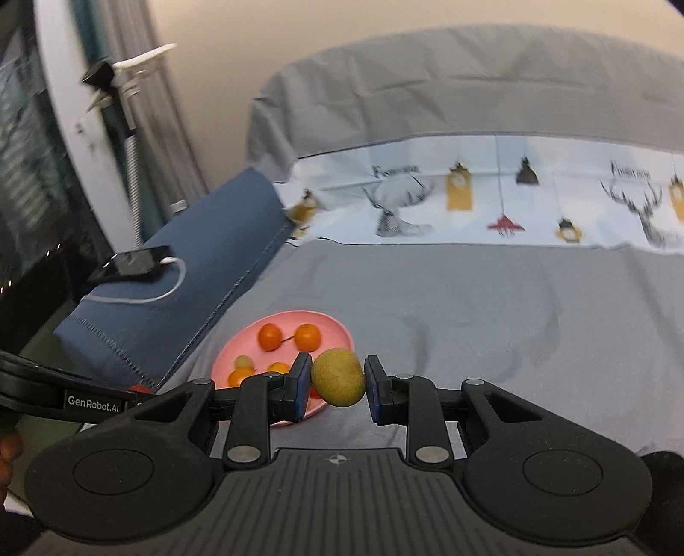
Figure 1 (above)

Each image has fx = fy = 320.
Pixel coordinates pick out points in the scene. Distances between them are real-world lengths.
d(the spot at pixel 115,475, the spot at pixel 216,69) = 1.190 m.
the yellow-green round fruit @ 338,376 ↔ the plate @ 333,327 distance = 0.326 m.
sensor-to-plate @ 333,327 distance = 0.453 m.
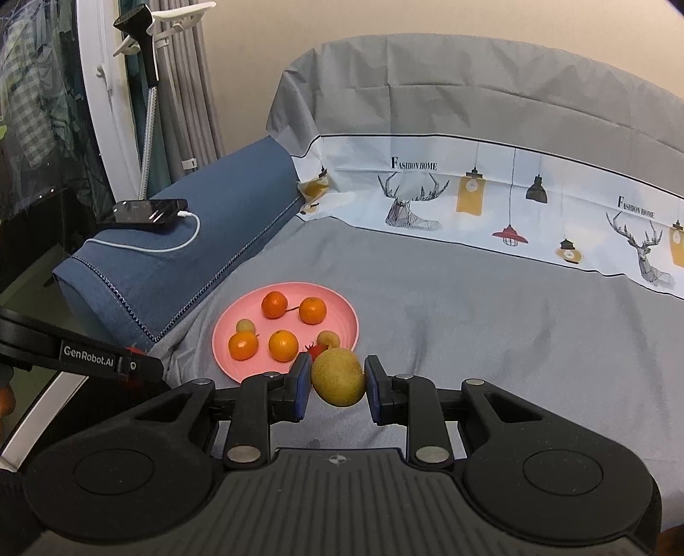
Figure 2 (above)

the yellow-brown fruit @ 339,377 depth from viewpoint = 0.128 m.
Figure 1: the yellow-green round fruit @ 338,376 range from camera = 0.128 m.
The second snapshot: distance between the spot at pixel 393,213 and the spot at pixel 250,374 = 0.479 m.
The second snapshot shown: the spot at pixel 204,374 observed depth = 0.382 m.
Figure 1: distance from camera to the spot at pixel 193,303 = 0.475 m.
